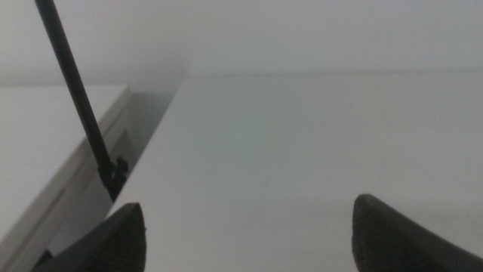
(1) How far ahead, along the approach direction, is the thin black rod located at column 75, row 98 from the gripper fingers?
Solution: Approximately 34.6 cm
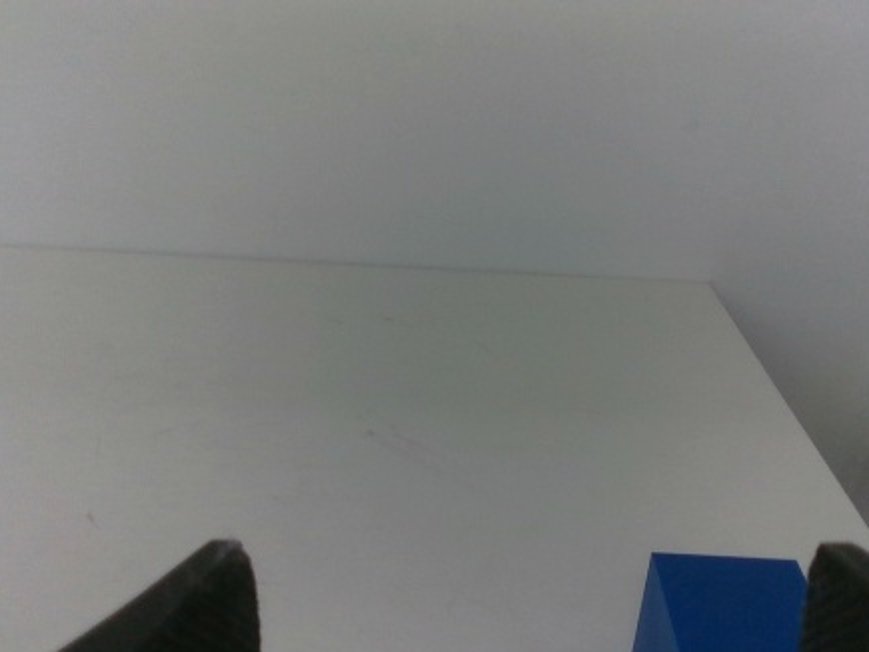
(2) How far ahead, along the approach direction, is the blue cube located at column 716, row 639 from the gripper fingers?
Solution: Approximately 12.2 cm
